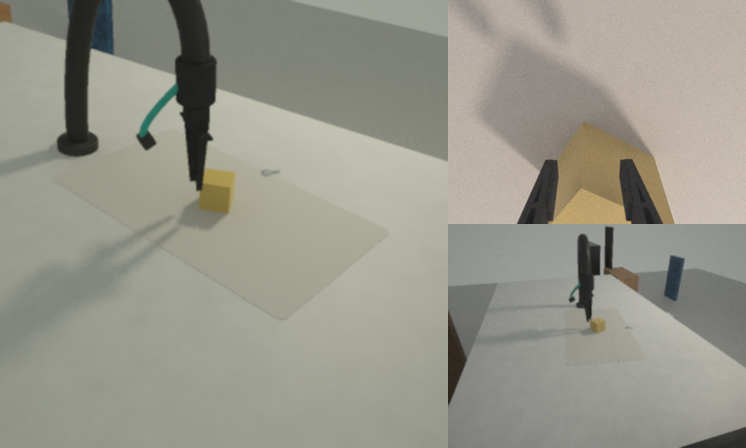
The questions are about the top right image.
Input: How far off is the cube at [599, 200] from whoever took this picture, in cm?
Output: It's about 12.9 centimeters away.
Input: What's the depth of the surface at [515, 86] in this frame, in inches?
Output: The surface at [515, 86] sits about 6.3 inches away.
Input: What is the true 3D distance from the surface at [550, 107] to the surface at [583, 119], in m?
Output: Roughly 0.023 meters in a straight line.
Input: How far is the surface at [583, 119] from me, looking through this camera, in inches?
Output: 6.9 inches from the camera.
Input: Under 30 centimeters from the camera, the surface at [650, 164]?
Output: Yes
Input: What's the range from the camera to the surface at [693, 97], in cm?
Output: It's about 16.8 centimeters away.
